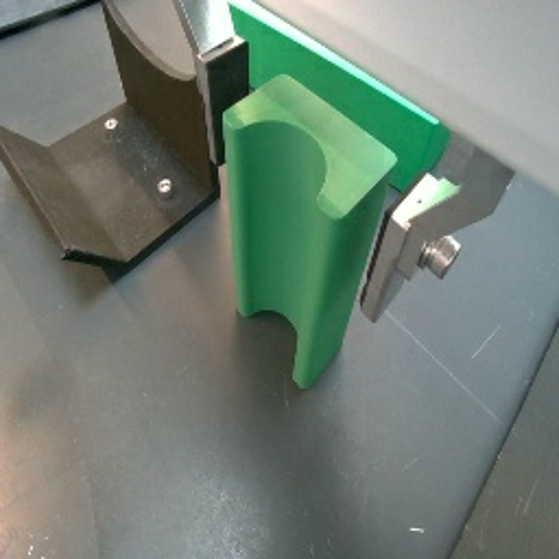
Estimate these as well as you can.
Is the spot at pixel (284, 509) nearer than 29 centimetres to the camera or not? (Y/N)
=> Y
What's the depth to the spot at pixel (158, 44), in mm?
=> It's about 354 millimetres away.
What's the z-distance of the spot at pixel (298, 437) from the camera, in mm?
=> 176 millimetres, roughly.
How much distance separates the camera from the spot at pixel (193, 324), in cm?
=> About 20.5 centimetres from the camera.
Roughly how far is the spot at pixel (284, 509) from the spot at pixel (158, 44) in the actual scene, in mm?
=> Looks like 352 millimetres.
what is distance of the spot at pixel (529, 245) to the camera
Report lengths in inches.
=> Depth: 9.5 inches.
